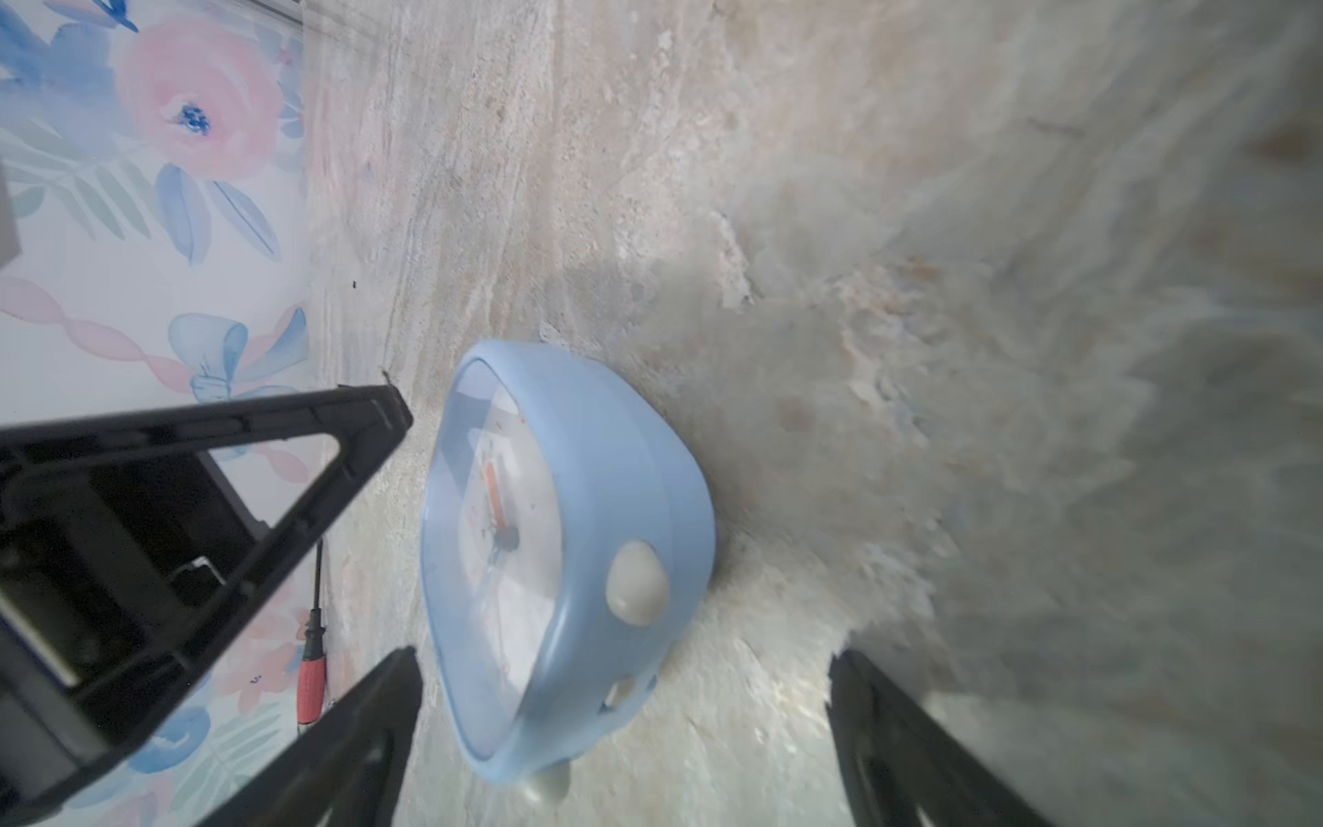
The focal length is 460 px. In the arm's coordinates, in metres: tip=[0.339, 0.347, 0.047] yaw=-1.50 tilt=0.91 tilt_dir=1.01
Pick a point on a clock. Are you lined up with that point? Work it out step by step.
Clock: pixel (573, 535)
Spot straight below the gripper: (635, 678)
Error right in the image ≈ -0.002 m
Error up in the image ≈ 0.028 m
Image right, in the arm's axes = (cos(yaw), sin(yaw)) = (cos(-1.50), sin(-1.50)) = (0.071, -0.997)
Image up, in the arm's axes = (-sin(yaw), cos(yaw)) = (0.997, 0.071)
Move = error right × image right + error up × image up = -0.002 × (0.071, -0.997) + 0.028 × (0.997, 0.071) = (0.028, 0.004) m
Target = tip + move = (0.339, 0.347) + (0.028, 0.004) = (0.367, 0.351) m
Distance to move = √(0.028² + 0.004²) = 0.028 m
Lined up (within 0.02 m)? 0.028 ≥ 0.02, so no
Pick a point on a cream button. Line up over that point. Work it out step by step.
Cream button: pixel (639, 580)
Spot straight below the gripper: (635, 678)
Error right in the image ≈ 0.006 m
Error up in the image ≈ 0.021 m
Image right, in the arm's axes = (cos(yaw), sin(yaw)) = (cos(-1.50), sin(-1.50)) = (0.071, -0.997)
Image up, in the arm's axes = (-sin(yaw), cos(yaw)) = (0.997, 0.071)
Move = error right × image right + error up × image up = 0.006 × (0.071, -0.997) + 0.021 × (0.997, 0.071) = (0.021, -0.004) m
Target = tip + move = (0.339, 0.347) + (0.021, -0.004) = (0.360, 0.343) m
Distance to move = √(0.021² + (-0.004)²) = 0.021 m
Lined up already (within 0.02 m)? 0.021 ≥ 0.02, so no
